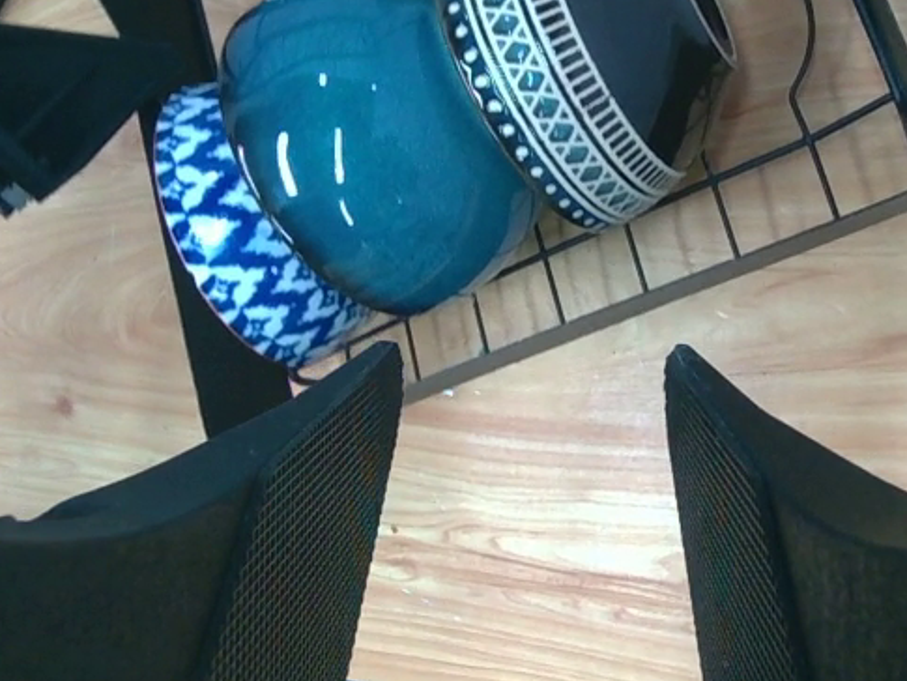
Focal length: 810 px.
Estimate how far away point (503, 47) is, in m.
0.22
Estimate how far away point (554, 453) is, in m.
0.33
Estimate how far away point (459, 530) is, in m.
0.35
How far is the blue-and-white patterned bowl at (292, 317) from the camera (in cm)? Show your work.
Physical size ≈ 9.6 cm
Opposite edges: (160, 116), (320, 356)
Size in the image = sqrt((320 - 160)^2 + (356 - 116)^2) = 288 px
Depth = focal length * physical size / size in the image = 810 * 9.6 / 288 = 27.0 cm
